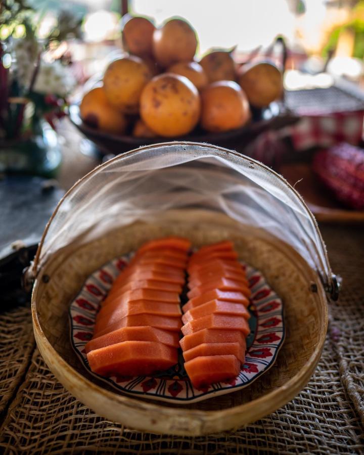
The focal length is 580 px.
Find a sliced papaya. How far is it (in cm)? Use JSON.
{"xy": [134, 336], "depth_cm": 57.4}
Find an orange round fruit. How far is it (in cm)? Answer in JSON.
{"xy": [170, 105], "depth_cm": 73.1}
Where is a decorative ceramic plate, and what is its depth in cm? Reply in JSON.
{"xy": [177, 374], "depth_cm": 58.3}
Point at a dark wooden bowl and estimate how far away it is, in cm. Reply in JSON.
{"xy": [196, 135], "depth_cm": 77.8}
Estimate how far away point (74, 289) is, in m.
0.69
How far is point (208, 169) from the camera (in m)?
0.74
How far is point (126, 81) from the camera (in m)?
0.77
